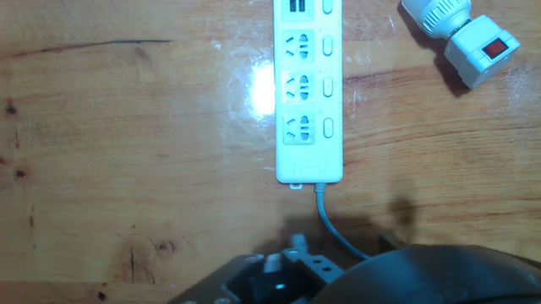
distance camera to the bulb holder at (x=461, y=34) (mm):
356
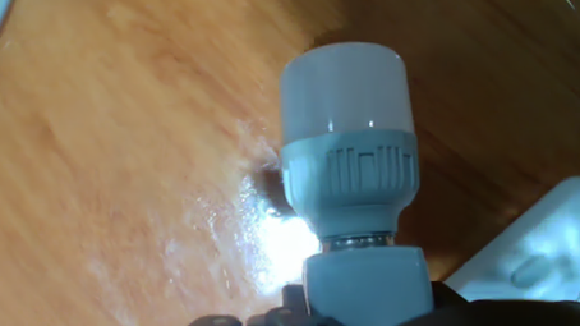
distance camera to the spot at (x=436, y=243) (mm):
327
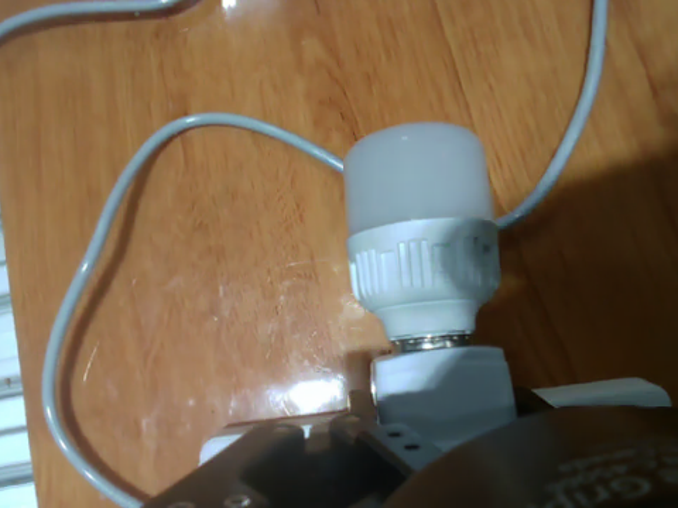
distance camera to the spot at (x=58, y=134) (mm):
353
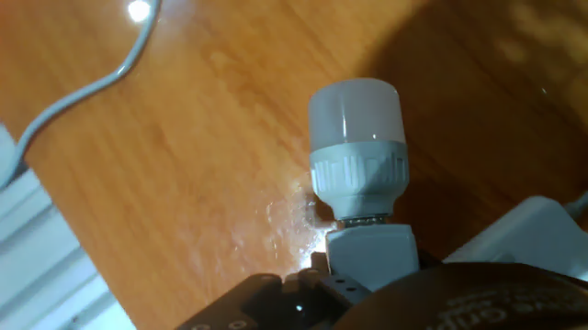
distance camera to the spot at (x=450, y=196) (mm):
322
